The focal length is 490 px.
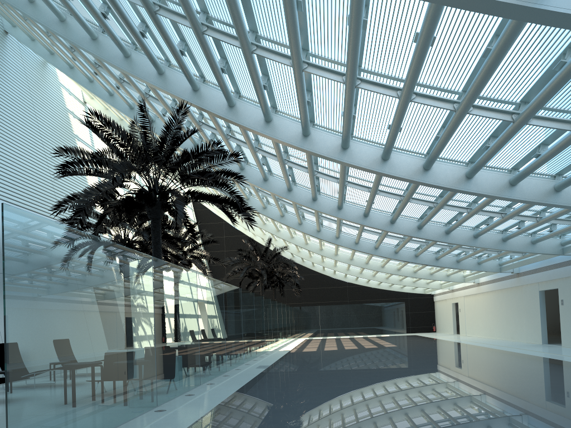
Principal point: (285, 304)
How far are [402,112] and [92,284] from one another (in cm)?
596

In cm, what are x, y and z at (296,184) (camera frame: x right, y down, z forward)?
(41, -435, 1756)

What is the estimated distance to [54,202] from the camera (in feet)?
62.1

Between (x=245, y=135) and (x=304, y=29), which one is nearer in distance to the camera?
(x=304, y=29)

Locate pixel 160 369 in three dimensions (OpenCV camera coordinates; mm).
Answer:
(-2245, 1172, 8718)

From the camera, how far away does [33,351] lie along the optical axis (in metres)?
5.05

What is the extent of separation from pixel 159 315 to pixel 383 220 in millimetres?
10520

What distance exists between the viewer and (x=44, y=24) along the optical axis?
12.0 meters

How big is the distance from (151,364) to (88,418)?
2259mm

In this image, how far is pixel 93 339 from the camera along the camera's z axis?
632cm

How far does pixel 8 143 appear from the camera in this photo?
16832mm

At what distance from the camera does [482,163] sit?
9873 mm

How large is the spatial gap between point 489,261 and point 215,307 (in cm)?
1374

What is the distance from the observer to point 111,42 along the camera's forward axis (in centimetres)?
1178

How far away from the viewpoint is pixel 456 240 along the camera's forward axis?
16.8 meters

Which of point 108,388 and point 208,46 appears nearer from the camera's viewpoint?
point 108,388

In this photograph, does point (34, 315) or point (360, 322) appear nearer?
point (34, 315)

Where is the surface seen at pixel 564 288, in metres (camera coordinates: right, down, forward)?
(10.47, -0.58, 18.27)

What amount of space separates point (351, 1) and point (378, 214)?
11.3m

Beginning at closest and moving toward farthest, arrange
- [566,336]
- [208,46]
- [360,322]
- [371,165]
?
[208,46] → [371,165] → [566,336] → [360,322]

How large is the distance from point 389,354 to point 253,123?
10863 millimetres

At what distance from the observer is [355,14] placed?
20.5 feet

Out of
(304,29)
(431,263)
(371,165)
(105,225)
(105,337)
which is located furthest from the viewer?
(431,263)
